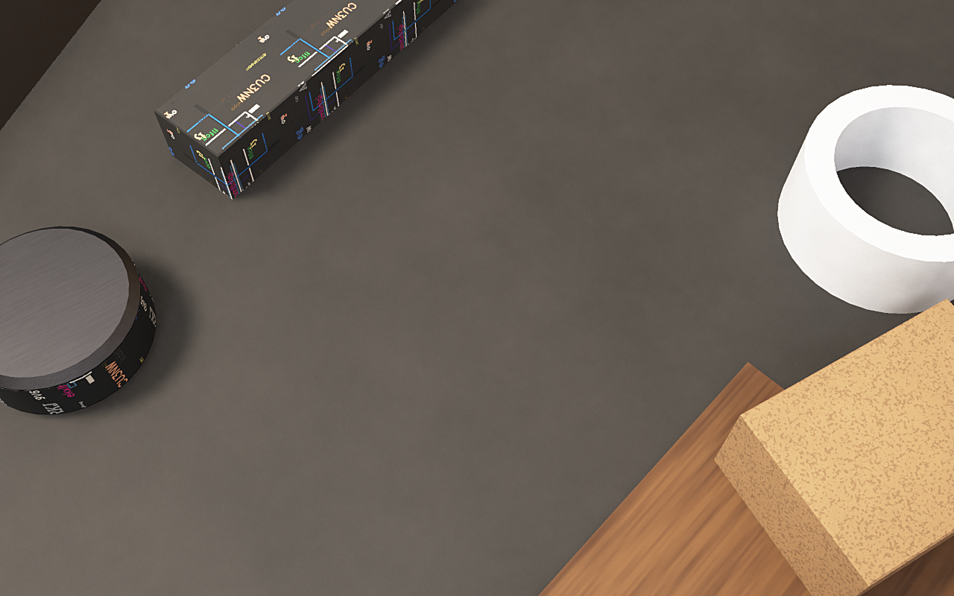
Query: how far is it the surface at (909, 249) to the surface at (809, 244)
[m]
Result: 0.049 m.
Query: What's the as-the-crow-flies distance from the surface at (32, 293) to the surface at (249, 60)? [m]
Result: 0.161 m.
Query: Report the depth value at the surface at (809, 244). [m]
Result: 0.490 m.
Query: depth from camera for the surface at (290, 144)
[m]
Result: 0.537 m.
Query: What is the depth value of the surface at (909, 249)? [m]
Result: 0.454 m.
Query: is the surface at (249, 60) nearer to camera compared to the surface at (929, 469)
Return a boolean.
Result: False
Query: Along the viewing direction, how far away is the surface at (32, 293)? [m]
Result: 0.454 m.
